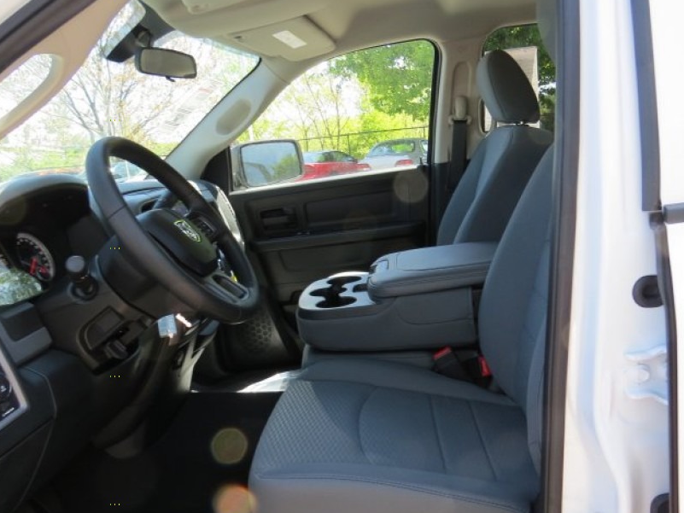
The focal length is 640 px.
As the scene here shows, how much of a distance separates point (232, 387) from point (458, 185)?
4.07 ft

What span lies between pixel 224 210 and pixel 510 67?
1173mm

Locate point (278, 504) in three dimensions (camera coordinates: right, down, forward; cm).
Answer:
(-11, 45, 115)

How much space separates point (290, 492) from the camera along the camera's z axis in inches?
45.1

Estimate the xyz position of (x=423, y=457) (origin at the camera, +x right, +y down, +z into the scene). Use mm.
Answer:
(158, 386, 1219)

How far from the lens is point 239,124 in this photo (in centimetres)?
266

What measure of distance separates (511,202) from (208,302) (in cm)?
123

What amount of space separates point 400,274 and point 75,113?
1045 mm

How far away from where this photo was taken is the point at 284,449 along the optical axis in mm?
1255

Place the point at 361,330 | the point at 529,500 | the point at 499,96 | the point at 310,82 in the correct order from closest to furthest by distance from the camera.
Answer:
the point at 529,500 → the point at 361,330 → the point at 499,96 → the point at 310,82

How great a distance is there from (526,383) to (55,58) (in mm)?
1090

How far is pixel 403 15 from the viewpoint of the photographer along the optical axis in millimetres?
2716

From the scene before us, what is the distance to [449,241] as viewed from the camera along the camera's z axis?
257 cm

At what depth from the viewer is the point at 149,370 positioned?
1728 mm

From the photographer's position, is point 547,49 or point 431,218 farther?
point 431,218

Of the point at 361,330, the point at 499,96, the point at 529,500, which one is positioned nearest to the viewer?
the point at 529,500

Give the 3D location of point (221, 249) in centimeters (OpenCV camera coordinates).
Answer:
(-34, -2, 185)

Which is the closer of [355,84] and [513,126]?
[513,126]

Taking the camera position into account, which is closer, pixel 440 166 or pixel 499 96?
pixel 499 96

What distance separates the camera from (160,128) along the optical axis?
2387 mm

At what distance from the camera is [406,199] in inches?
119

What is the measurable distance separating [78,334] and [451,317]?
0.98 meters

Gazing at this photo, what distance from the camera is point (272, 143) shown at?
9.34 ft
